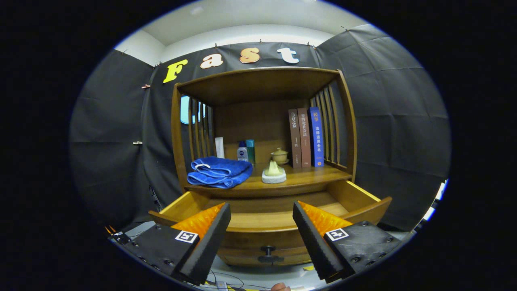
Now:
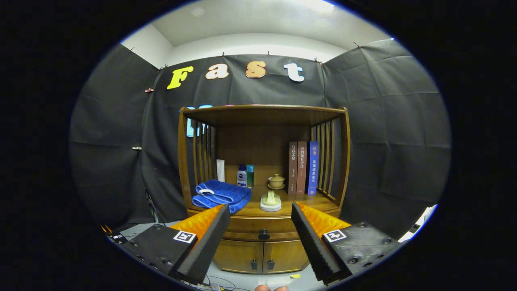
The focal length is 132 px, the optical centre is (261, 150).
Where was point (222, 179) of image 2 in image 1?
[221, 156]
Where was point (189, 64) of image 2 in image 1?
[183, 58]
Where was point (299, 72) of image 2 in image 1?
[293, 55]
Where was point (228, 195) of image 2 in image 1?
[225, 167]
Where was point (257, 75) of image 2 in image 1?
[251, 60]
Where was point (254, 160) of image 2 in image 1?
[254, 136]
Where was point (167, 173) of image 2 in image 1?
[169, 165]
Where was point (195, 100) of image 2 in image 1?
hidden
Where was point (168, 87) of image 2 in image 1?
[164, 81]
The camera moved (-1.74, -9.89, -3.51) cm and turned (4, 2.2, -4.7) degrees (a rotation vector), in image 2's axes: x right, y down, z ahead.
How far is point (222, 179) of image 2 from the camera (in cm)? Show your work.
In image 1: (221, 156)
Lens distortion: too large to triangulate
Estimated depth ~ 64.3 cm
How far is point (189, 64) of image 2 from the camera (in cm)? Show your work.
In image 1: (183, 58)
Lens distortion: too large to triangulate
Estimated depth ~ 107.7 cm
